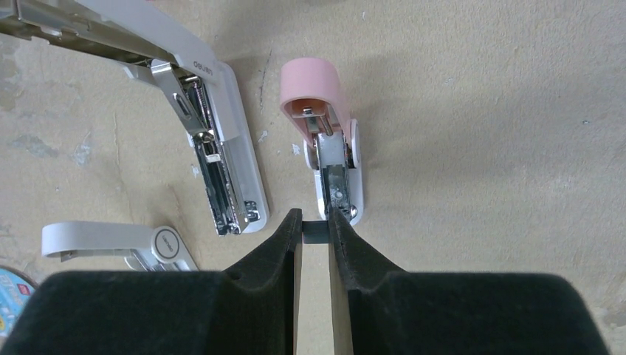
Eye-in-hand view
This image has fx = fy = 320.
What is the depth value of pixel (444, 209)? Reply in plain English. About 0.19 m from the camera.
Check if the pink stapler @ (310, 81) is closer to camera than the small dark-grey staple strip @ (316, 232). yes
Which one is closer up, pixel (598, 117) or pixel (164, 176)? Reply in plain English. It's pixel (598, 117).
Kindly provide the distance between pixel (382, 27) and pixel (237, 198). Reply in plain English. Best guess: 0.12 m.
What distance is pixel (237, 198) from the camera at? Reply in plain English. It's roughly 0.18 m from the lens.
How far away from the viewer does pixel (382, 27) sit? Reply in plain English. 0.16 m or so.
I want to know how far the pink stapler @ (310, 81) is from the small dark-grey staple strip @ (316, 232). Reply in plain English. Best guess: 0.07 m.
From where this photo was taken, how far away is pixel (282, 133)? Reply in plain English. Estimated at 0.19 m.
